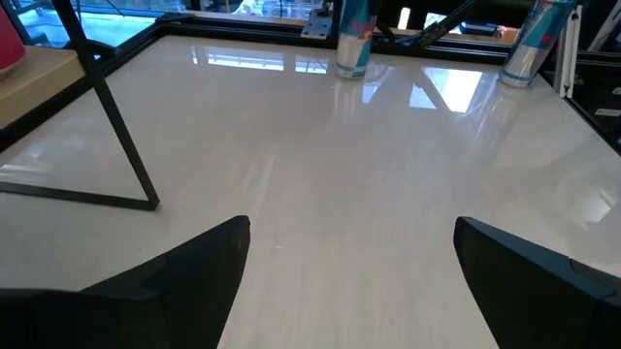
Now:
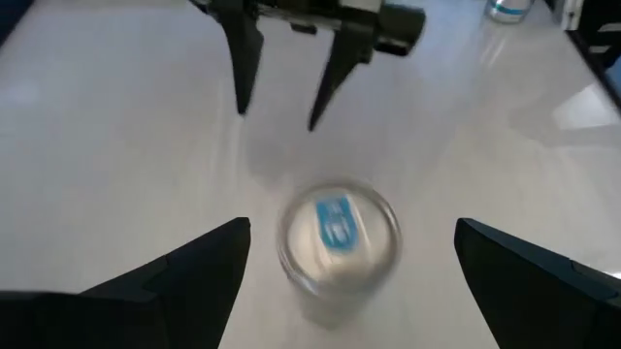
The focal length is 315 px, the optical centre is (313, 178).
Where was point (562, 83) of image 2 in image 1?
[563, 126]
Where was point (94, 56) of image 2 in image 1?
[200, 72]
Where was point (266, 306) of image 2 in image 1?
[321, 228]
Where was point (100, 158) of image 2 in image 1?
[198, 125]
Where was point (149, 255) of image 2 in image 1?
[230, 184]
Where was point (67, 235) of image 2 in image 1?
[168, 165]
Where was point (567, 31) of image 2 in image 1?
[565, 99]
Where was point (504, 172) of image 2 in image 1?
[518, 172]
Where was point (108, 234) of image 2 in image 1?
[199, 168]
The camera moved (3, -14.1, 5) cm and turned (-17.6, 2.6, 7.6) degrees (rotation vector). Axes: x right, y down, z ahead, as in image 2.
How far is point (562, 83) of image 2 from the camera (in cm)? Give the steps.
In image 1: (563, 126)
Lens distortion: small
Corrected for the turn = (563, 126) rotated by (17.6, -2.6, -7.6) degrees = (553, -15)
Shift in y = -15 − 83 = -98 px
Pixels from centre = -15 − 178 = -193 px
Depth = (focal length × move down − pixels from centre × move ahead) / shift = (315 × (-14.1) − (-193) × 5) / (-98) = (-4441.5 − (-965)) / (-98) = -3476.5 / (-98) = 35.5 cm
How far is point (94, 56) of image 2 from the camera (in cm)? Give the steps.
In image 1: (200, 72)
Lens distortion: small
Corrected for the turn = (200, 72) rotated by (17.6, -2.6, -7.6) degrees = (140, -34)
Shift in y = -34 − 56 = -90 px
Pixels from centre = -34 − 178 = -212 px
Depth = (focal length × move down − pixels from centre × move ahead) / shift = (315 × (-14.1) − (-212) × 5) / (-90) = (-4441.5 − (-1060)) / (-90) = -3381.5 / (-90) = 37.6 cm
